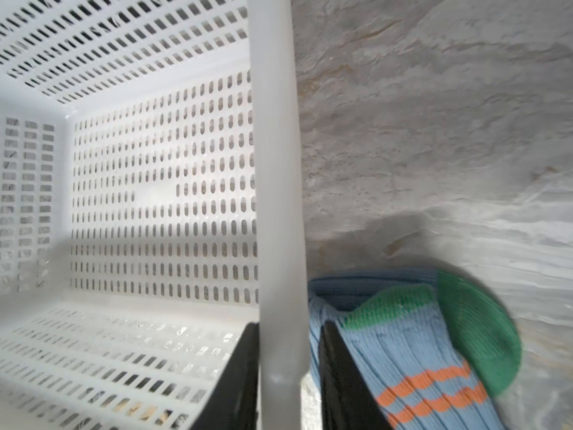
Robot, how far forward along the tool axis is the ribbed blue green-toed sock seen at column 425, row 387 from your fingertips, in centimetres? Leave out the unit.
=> 2.6
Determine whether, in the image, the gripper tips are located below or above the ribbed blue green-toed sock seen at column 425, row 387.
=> above
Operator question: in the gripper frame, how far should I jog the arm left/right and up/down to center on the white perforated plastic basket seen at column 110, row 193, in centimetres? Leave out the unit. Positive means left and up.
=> [+18.4, -3.7]
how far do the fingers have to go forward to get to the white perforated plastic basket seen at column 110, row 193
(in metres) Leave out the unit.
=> 0.171
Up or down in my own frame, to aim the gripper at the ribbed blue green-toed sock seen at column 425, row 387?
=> down
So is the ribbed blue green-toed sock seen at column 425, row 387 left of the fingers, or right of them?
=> right
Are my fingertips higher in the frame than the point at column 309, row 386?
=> yes
